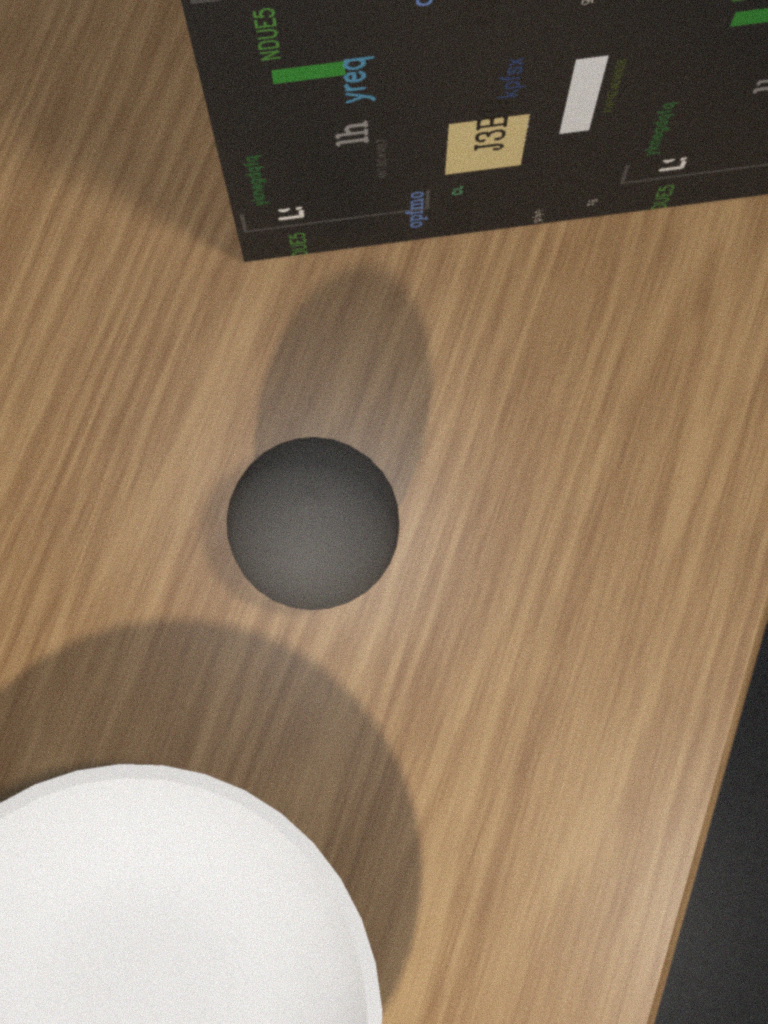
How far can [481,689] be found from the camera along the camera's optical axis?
33.4cm

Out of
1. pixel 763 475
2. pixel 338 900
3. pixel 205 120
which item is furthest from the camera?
pixel 205 120

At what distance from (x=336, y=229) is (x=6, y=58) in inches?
4.20

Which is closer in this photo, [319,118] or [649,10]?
[649,10]

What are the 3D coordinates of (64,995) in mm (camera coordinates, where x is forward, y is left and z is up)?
(314, 71, -108)

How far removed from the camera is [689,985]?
1.130 metres

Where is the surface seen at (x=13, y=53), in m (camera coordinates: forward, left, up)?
(0.378, 0.100, 0.123)

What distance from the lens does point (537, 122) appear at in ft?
1.026

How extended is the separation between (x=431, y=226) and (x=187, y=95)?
0.253 ft

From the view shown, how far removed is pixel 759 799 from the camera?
1167mm

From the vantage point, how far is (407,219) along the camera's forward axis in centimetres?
35.0

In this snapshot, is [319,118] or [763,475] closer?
[319,118]

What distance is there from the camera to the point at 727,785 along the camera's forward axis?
46.04 inches

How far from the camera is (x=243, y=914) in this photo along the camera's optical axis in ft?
1.039

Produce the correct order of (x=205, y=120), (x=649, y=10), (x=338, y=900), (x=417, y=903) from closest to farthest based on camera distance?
(x=649, y=10) → (x=338, y=900) → (x=417, y=903) → (x=205, y=120)

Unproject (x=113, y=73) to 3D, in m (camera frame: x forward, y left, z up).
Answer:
(0.376, 0.072, 0.117)

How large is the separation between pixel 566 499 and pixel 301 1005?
133mm

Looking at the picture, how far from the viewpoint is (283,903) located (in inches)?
12.26

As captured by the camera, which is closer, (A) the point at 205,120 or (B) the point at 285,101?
(B) the point at 285,101

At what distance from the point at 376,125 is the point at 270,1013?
19.7cm

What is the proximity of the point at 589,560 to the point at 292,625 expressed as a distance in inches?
2.90

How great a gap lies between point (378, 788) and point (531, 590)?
60 millimetres

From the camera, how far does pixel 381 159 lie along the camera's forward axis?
31.9cm
